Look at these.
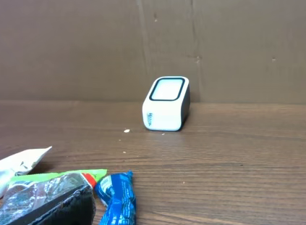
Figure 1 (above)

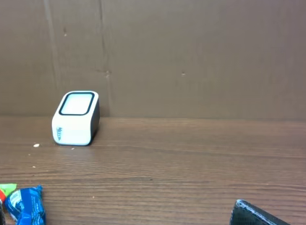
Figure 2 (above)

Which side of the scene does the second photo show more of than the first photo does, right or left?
right
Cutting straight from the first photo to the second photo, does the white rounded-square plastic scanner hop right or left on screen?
left
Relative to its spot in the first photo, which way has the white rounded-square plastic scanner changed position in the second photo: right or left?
left
